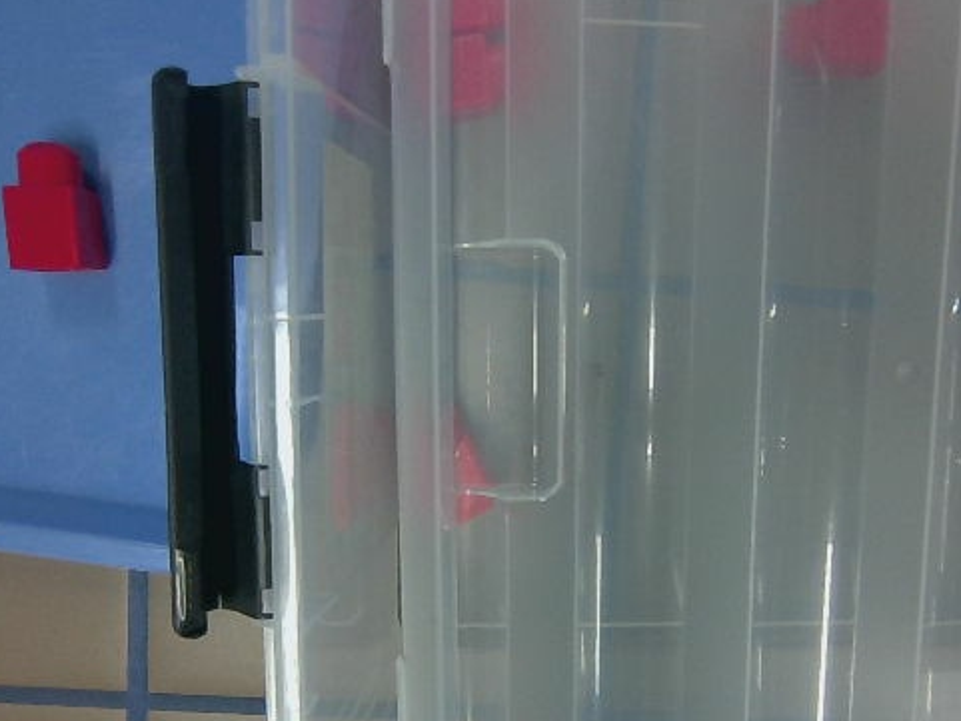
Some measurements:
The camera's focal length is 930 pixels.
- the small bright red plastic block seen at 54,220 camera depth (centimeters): 41.4
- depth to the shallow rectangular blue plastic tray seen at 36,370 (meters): 0.451
